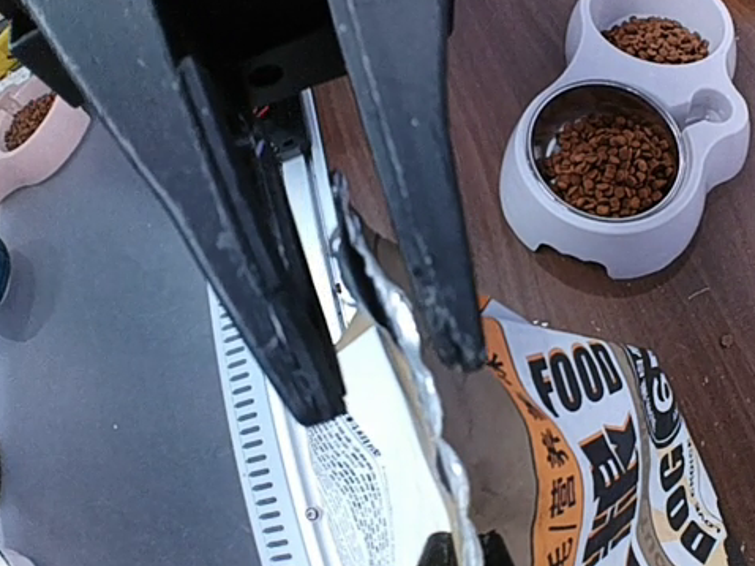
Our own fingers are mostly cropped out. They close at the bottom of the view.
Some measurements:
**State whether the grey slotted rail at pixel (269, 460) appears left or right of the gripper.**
left

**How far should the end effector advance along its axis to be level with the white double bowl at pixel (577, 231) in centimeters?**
about 27.0cm

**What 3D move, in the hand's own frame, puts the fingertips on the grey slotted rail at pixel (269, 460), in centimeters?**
left 14.4cm, down 19.3cm and forward 21.5cm

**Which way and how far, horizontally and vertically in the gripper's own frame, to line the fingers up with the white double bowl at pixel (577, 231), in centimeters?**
right 7.7cm and down 3.3cm

